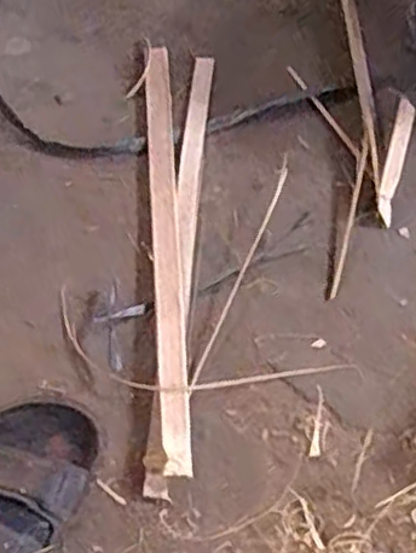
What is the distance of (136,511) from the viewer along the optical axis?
1.891 feet

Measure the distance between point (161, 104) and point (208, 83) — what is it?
5.1 cm

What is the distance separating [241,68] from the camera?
2.506ft

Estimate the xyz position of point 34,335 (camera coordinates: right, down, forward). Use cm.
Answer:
(-14.6, 4.9, 62.7)

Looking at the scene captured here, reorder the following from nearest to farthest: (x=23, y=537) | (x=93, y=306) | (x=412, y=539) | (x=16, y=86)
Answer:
(x=23, y=537) → (x=412, y=539) → (x=93, y=306) → (x=16, y=86)

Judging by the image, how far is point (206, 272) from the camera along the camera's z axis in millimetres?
652

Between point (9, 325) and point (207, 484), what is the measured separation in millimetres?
213

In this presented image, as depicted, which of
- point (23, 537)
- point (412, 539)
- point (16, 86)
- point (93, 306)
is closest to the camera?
point (23, 537)

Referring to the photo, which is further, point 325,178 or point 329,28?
point 329,28

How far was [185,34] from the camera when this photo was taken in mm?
744

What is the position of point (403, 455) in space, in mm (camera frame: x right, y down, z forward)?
(153, 141, 602)

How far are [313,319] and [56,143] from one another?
29.3 centimetres

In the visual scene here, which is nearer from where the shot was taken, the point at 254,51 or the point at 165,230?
the point at 165,230

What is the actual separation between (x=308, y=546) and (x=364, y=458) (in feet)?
0.265

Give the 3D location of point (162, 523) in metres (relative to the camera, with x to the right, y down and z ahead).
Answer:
(-0.035, 0.188, 0.573)

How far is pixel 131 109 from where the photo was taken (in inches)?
28.30

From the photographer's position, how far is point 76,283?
64.8 cm

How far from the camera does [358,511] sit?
58.6 cm

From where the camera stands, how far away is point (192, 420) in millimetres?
604

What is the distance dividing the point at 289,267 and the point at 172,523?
235 millimetres

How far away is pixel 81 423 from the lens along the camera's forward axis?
0.564 metres

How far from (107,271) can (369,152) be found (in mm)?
263

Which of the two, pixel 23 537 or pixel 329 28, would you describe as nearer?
pixel 23 537
